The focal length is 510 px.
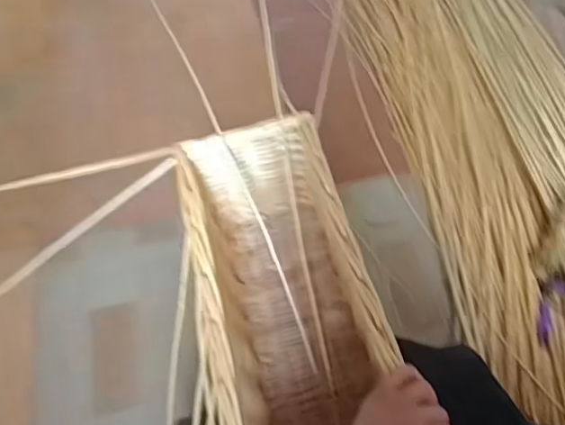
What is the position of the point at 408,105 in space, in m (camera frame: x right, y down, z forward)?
(0.352, -0.292, 1.371)

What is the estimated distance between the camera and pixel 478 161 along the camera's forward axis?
1214 mm

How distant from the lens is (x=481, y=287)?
102.3 centimetres

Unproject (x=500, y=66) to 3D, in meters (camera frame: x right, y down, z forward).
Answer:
(0.598, -0.398, 1.330)

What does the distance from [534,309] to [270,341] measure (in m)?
0.59

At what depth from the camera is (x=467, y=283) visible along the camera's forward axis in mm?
1031

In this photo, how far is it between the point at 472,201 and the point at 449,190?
0.06 metres

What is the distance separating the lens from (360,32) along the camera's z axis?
1587 mm

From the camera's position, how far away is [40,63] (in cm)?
162.0

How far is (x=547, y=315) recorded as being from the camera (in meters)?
0.97

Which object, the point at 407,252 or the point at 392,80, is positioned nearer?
the point at 407,252

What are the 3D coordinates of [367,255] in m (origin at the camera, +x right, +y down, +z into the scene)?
(0.201, 0.098, 1.158)

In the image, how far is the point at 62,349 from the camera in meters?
1.05

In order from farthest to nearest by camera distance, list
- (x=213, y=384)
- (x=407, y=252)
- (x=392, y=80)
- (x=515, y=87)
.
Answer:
(x=392, y=80) > (x=515, y=87) > (x=407, y=252) > (x=213, y=384)

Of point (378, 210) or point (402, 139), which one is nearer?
point (378, 210)

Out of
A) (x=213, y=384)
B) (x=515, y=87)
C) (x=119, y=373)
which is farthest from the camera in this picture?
(x=515, y=87)

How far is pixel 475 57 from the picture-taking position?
1.39 m

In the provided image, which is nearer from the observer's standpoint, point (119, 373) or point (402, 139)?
point (119, 373)

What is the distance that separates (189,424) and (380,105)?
108.9 cm

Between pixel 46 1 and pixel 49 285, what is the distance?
3.513 feet

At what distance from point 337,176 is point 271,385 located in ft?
2.40

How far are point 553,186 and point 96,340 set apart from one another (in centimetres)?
98.8

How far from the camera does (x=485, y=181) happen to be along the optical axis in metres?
1.17
